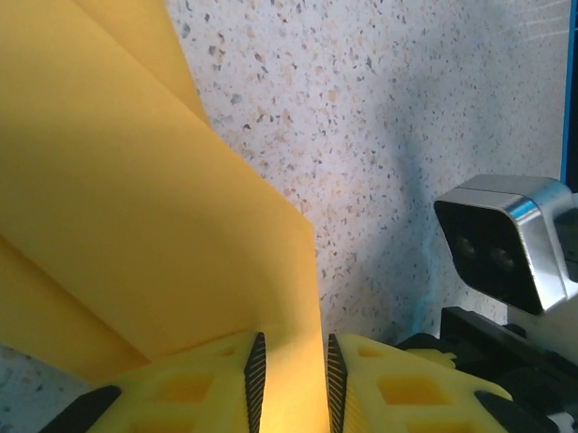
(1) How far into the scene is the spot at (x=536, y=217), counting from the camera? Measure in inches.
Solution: 4.4 inches
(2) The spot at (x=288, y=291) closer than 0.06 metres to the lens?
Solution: no
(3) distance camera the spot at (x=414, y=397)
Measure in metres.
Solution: 0.070 metres
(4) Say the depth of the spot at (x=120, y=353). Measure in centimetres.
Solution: 7.0 centimetres
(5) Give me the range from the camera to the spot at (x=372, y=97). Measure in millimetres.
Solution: 146 millimetres
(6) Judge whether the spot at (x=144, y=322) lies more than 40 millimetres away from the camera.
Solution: yes
